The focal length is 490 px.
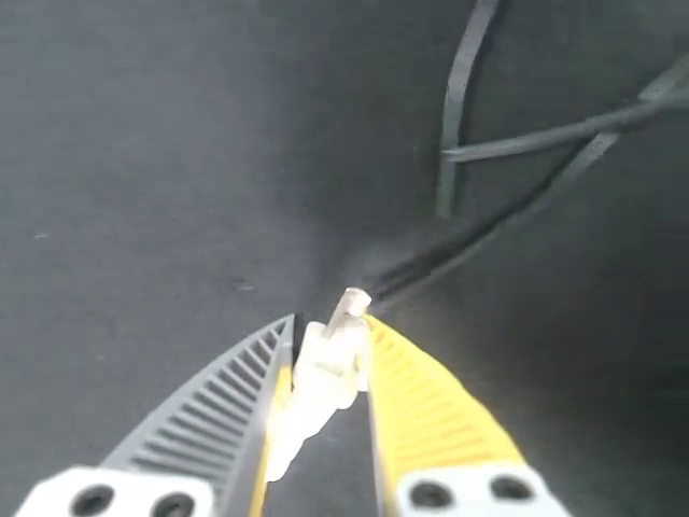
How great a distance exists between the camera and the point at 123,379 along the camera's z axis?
0.16 m

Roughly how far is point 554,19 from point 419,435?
10.0cm

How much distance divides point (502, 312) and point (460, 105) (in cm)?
6.1

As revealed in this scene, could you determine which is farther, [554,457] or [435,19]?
[554,457]

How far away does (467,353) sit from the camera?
149mm

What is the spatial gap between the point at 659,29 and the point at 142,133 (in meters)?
0.13

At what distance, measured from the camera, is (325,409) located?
12.3cm

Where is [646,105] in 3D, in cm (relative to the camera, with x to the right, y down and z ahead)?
(7.8, -3.7, 12.2)

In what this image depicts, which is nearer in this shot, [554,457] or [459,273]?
[459,273]

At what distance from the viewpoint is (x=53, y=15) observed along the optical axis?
12.3cm

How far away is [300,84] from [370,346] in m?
0.07

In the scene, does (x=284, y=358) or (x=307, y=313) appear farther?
(x=307, y=313)

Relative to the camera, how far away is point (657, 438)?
0.16 metres

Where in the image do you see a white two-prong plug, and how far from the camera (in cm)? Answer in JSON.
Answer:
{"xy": [325, 372], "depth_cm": 12.1}

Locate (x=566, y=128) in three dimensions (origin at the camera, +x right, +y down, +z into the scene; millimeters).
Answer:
(59, -31, 125)

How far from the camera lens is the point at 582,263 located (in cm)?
13.7

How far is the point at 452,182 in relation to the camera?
131 mm

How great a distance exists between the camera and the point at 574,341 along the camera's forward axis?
0.14m
